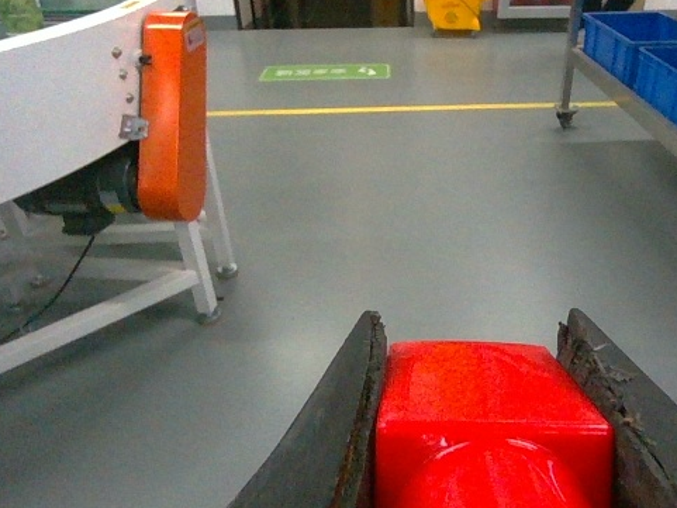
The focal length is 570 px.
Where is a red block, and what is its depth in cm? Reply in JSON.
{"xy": [479, 396], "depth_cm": 7.9}
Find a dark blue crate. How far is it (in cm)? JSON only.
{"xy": [614, 34], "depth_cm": 212.4}
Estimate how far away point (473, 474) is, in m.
0.067
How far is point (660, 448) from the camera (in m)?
0.067
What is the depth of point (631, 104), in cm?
197.1
